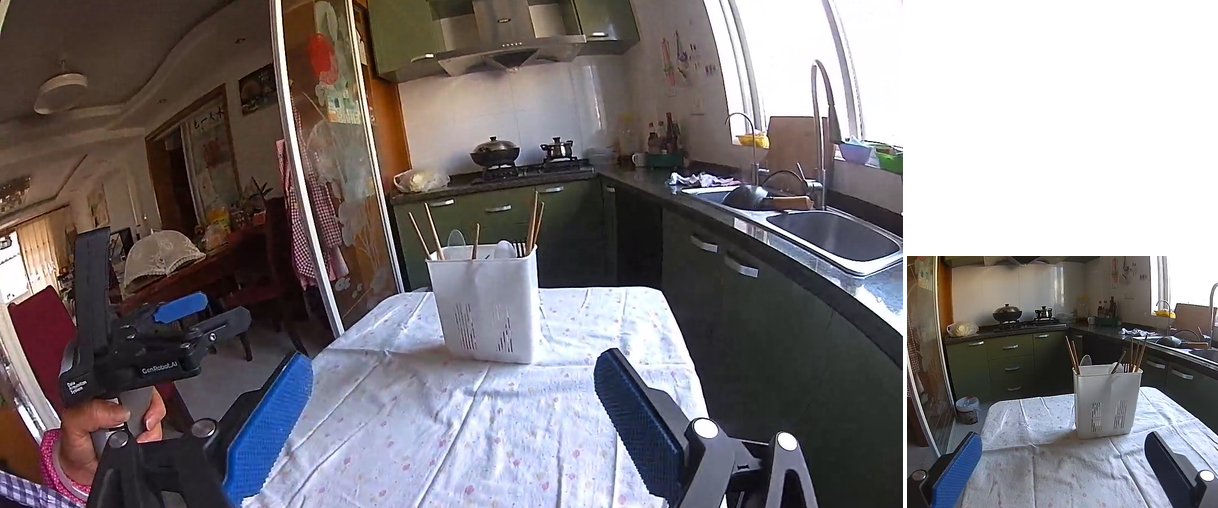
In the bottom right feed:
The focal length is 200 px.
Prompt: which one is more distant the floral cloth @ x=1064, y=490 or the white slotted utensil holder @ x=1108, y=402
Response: The white slotted utensil holder.

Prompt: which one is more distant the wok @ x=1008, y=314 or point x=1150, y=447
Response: The wok @ x=1008, y=314.

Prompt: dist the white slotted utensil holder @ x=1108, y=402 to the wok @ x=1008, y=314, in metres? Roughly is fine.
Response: 1.80 metres.

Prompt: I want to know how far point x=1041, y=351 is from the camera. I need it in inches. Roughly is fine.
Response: 79 inches.

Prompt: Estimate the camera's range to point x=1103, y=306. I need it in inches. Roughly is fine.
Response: 83 inches.

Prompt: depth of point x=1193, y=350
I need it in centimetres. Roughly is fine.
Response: 94 centimetres.

